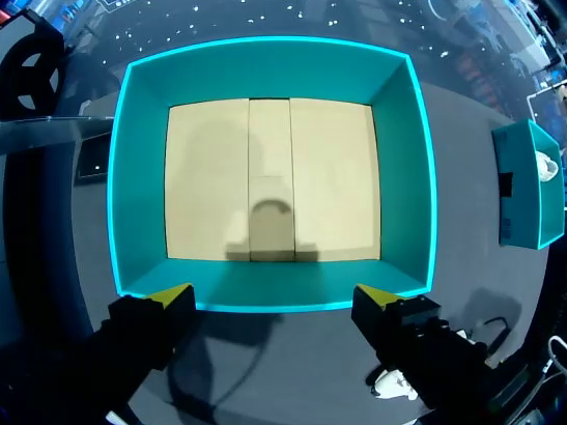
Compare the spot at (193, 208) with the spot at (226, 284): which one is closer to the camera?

The spot at (226, 284).

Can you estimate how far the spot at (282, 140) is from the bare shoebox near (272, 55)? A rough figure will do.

0.14 m.

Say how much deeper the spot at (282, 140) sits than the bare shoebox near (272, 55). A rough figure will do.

0.11 m.

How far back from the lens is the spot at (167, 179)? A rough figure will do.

0.32 m.

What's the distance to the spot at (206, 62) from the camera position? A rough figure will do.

0.22 m.

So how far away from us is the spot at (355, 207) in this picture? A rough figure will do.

0.33 m.

